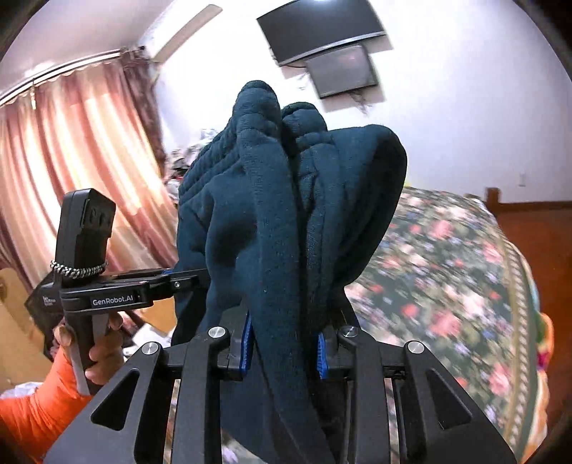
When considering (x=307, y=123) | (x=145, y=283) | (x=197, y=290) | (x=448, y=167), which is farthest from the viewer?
(x=448, y=167)

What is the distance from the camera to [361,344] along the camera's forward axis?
0.07 metres

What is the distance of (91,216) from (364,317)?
435mm

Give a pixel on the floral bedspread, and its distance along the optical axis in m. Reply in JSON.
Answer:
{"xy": [447, 271], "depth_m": 0.356}

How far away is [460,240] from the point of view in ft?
1.28

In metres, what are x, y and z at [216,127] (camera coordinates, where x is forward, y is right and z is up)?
(1.672, -0.539, 0.934)

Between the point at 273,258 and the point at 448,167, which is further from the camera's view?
the point at 448,167

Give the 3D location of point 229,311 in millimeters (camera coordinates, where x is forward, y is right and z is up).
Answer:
(90, -22, -32)

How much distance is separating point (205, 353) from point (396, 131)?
150.0 cm

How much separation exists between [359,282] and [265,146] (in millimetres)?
408

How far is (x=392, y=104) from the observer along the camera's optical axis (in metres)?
1.05

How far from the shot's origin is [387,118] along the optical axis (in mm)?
1120

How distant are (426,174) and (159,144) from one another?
2.29 m

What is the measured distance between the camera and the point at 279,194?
0.255 feet

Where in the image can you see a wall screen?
(322, 36)

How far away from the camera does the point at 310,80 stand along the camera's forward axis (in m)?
1.17

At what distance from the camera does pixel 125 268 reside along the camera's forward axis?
135.9 cm

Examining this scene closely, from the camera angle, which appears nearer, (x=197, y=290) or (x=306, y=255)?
(x=306, y=255)

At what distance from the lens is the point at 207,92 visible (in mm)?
1494
